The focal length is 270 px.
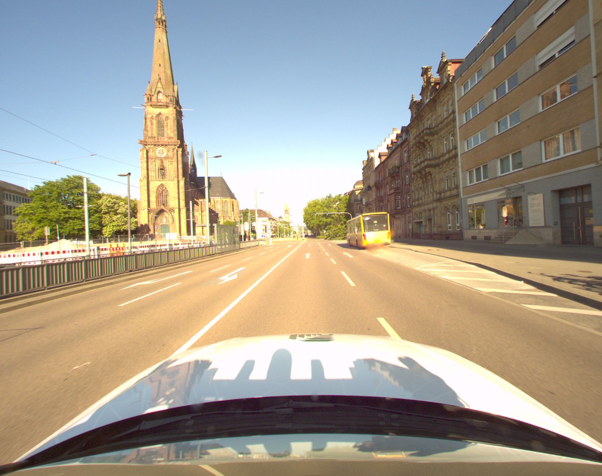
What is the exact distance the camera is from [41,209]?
63.2 metres

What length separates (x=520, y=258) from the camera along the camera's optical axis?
1116cm

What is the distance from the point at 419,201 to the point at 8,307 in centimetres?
4084

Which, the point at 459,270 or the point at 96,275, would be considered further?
the point at 96,275

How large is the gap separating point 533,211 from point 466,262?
12.6 metres

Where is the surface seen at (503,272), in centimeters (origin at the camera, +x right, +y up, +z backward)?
(630, -105, -825)

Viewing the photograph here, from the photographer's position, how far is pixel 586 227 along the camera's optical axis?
15.8 meters

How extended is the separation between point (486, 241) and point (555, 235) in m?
6.03

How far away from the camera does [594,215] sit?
14.7 meters

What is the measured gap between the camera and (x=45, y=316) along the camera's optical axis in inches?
255

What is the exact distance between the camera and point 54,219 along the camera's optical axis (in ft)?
210

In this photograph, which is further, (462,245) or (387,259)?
(462,245)

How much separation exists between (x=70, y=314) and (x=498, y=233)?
27407mm

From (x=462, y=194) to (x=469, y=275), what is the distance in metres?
22.7

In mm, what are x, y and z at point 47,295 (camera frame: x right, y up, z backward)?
(-7909, -1763, -8685)

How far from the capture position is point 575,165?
15575mm

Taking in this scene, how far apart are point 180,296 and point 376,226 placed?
1922 cm

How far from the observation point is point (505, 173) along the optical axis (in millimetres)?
21499

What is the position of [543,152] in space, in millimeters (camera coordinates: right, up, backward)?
(16515, 5731, -17771)

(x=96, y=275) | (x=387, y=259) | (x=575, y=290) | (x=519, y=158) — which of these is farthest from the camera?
(x=519, y=158)

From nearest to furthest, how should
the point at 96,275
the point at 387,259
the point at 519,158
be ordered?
the point at 96,275
the point at 387,259
the point at 519,158

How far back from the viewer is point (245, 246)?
3439 cm

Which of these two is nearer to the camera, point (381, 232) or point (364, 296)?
point (364, 296)
